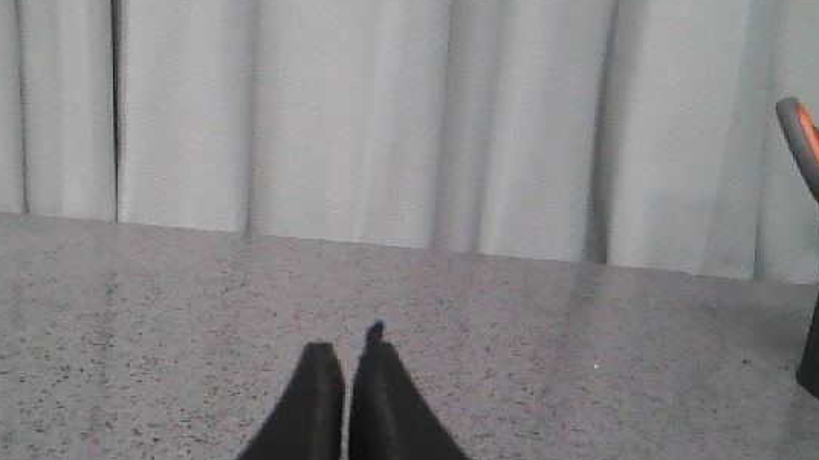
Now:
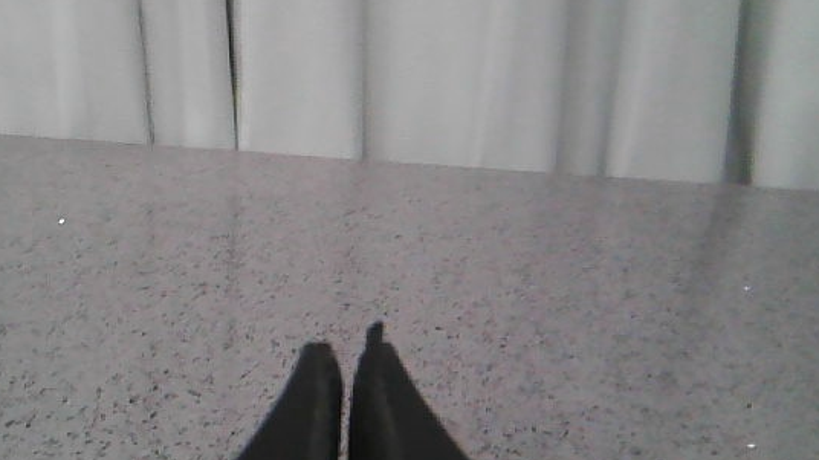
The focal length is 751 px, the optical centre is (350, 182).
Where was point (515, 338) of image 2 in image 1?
hidden
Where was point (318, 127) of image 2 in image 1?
[202, 200]
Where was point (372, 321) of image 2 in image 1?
[239, 406]
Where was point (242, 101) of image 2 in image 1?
[124, 172]
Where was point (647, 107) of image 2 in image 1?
[514, 190]
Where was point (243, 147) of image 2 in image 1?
[123, 219]
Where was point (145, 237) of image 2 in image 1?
[9, 316]
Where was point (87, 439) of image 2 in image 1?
out of view
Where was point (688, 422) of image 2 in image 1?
out of view
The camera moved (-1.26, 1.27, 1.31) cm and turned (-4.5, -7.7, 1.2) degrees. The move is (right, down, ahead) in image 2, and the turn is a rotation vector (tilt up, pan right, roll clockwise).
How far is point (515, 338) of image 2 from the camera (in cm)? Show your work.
Same point in image 1: hidden, so can't triangulate
Depth by eye ~ 36.6 cm
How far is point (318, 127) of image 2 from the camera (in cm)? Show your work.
Same point in image 1: (202, 200)
Lens distortion: small
Without the rotation = (202, 200) rotated by (4.5, 7.7, -1.2) degrees = (304, 143)
Disparity in y = 143 - 127 = 16 px
Pixels from centre = 143 - 182 = -39 px
Depth = (focal length * move down - pixels from centre * move ahead) / disparity = (751 * 1.27 - (-39) * 1.31) / 16 = (953.77 - (-51.09)) / 16 = 1004.86 / 16 = 62.8 cm
